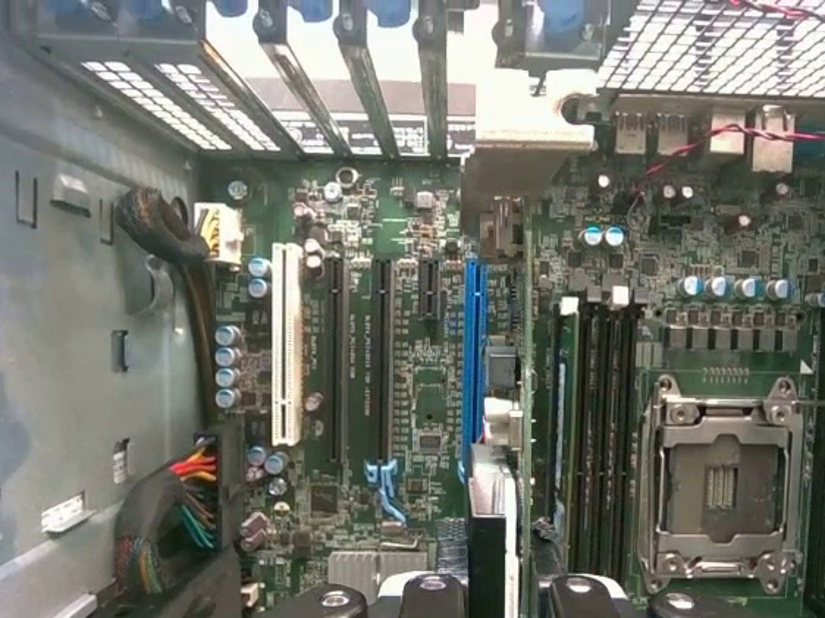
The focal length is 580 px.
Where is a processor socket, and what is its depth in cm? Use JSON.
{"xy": [720, 458], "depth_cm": 26.4}
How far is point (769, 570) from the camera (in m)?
0.267
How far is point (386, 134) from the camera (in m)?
0.221
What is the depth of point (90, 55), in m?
0.152
